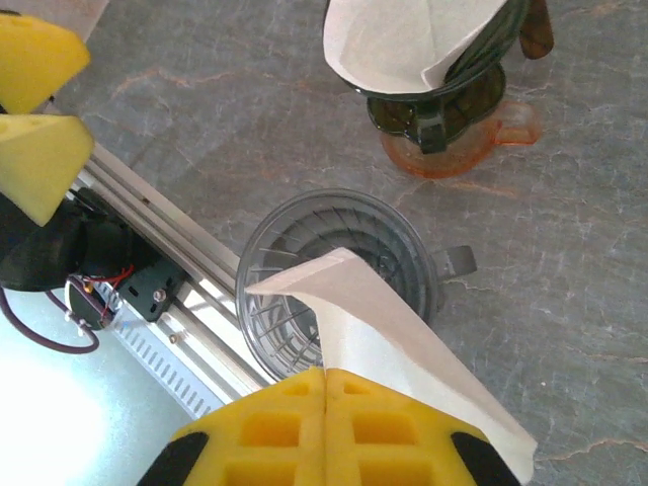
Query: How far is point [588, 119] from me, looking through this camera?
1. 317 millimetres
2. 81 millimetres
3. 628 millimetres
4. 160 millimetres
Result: 1
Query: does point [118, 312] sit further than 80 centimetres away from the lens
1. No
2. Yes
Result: 1
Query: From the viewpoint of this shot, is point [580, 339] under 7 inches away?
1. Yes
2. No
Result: 2
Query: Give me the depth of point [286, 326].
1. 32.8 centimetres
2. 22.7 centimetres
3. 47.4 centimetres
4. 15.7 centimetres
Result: 2
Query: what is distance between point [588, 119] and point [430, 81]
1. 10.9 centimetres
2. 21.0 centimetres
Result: 2
